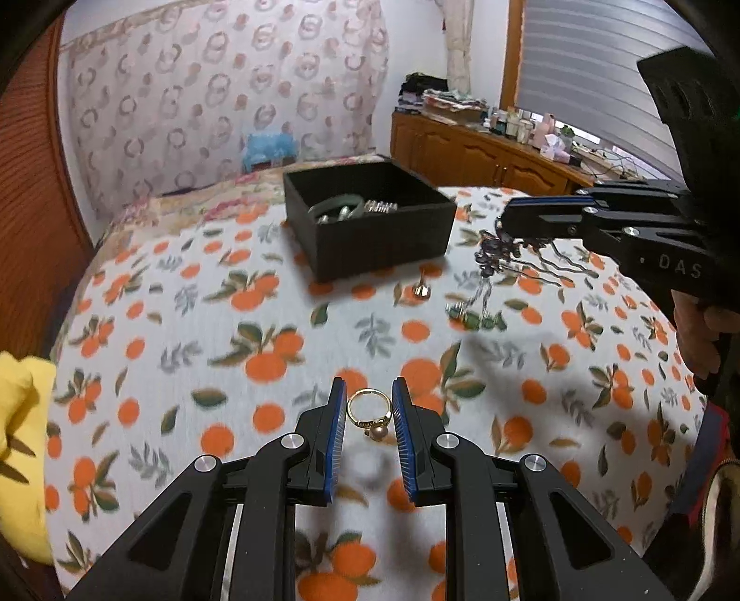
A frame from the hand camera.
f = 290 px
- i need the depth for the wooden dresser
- That's 1.381 metres.
